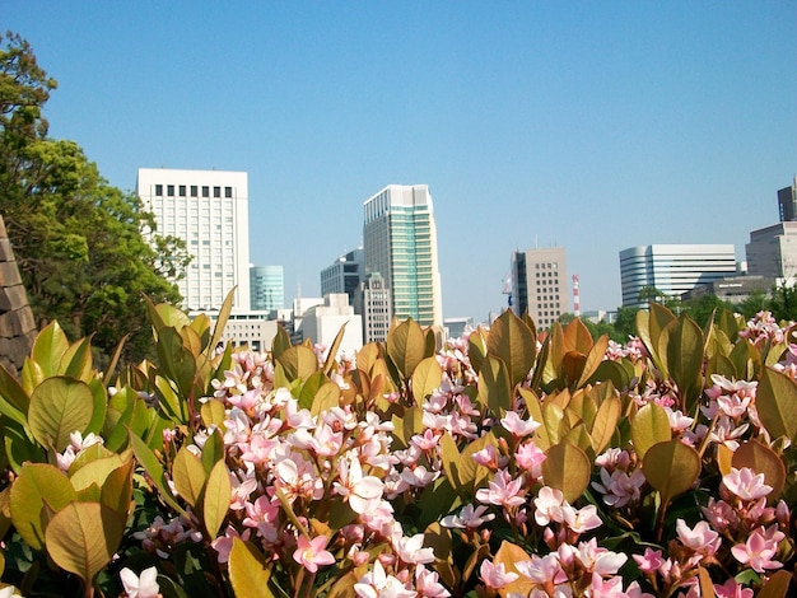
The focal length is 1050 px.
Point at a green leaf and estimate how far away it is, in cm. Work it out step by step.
Location: (38, 500)
Endpoints: (26, 541), (50, 466)
Size in the image = sqrt((50 - 26)^2 + (541 - 466)^2) = 79 px
Real size: about 3.8 cm
Distance from the camera = focal length * real size / size in the image = 1050 * 3.8 / 79 = 50.5 cm
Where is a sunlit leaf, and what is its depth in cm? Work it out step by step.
Location: (84, 538)
Endpoints: (59, 565), (111, 509)
Size in the image = sqrt((111 - 59)^2 + (565 - 509)^2) = 76 px
Real size: about 3.6 cm
Distance from the camera = focal length * real size / size in the image = 1050 * 3.6 / 76 = 49.7 cm
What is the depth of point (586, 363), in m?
0.766
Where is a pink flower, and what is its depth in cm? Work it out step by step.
Location: (759, 550)
Endpoints: (737, 560), (784, 536)
Size in the image = sqrt((784 - 737)^2 + (560 - 536)^2) = 53 px
Real size: about 2.6 cm
Distance from the camera = focal length * real size / size in the image = 1050 * 2.6 / 53 = 51.5 cm
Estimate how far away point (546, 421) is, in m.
0.625
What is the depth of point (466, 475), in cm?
58.5
